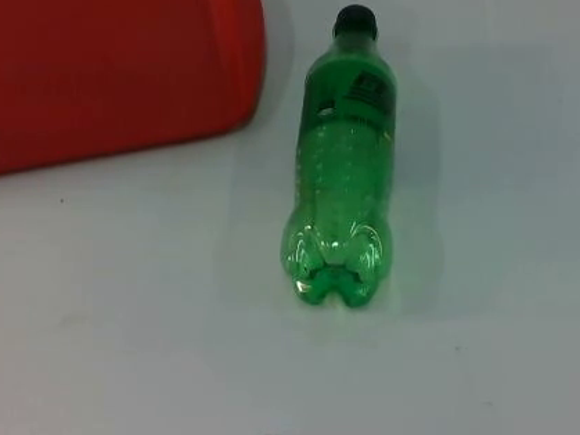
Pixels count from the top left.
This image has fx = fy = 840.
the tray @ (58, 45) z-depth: 67.7 cm
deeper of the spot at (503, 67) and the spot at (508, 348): the spot at (503, 67)
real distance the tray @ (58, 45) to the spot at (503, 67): 34.0 cm
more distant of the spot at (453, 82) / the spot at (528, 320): the spot at (453, 82)
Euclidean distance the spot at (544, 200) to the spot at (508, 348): 11.6 cm
